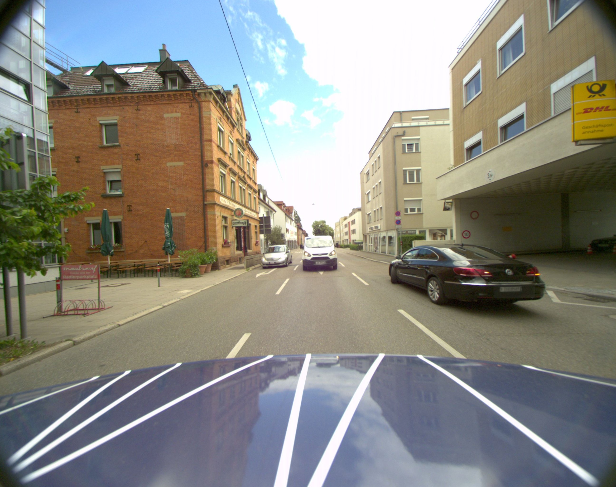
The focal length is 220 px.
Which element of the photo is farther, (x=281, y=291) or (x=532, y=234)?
(x=532, y=234)

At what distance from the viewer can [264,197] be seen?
40409 millimetres

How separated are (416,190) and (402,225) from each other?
3.33 m

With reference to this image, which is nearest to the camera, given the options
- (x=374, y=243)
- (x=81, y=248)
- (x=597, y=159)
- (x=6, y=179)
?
(x=6, y=179)

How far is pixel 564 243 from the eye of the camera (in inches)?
570

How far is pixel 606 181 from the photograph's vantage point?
428 inches

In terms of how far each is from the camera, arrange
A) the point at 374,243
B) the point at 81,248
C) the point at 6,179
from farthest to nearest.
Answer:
1. the point at 374,243
2. the point at 81,248
3. the point at 6,179

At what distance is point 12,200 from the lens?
12.6 feet

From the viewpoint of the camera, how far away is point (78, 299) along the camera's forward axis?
7.71 meters

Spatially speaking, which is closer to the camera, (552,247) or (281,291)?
(281,291)

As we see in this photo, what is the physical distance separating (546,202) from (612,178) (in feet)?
14.6

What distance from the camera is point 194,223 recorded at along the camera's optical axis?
1392 cm

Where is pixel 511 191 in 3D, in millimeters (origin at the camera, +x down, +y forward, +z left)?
(-3107, 12316, -11526)

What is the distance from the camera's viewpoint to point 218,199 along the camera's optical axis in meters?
14.5

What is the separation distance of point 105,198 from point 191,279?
29.6 feet

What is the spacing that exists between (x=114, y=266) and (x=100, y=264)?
3.31 feet

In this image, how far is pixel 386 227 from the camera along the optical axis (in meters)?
22.0

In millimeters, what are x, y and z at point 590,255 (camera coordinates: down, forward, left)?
(567, 12195, -15852)

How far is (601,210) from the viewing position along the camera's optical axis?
14375 millimetres

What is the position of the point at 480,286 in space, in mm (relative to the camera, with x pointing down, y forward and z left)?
(794, 4210, -3342)

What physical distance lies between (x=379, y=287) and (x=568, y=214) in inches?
649

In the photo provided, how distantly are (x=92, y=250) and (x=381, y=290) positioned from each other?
17840mm

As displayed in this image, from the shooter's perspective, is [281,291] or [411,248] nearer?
[281,291]
